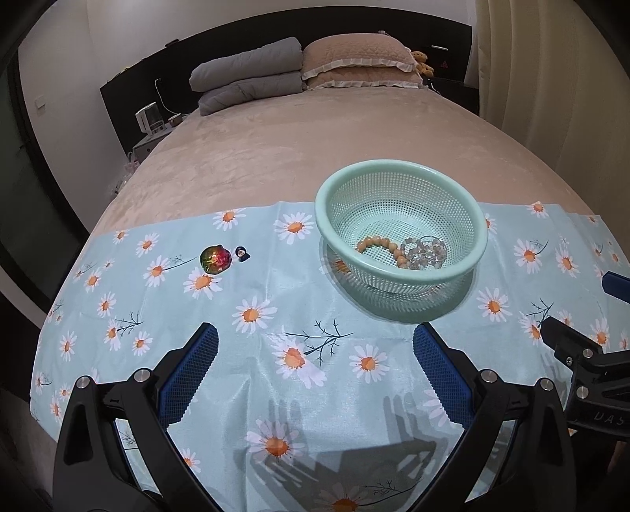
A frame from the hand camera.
closest to lens, the shiny iridescent brooch located at (215,258) or the point at (303,419): The point at (303,419)
depth at the point at (499,184): 39.3 centimetres
the point at (181,77) z distance from camera: 117.7 centimetres
sensor-to-point at (119,208) distance: 53.7 centimetres
depth order the point at (143,352) vs the point at (230,258) - farther: The point at (230,258)
the point at (436,402) depth (from camera): 18.6 centimetres
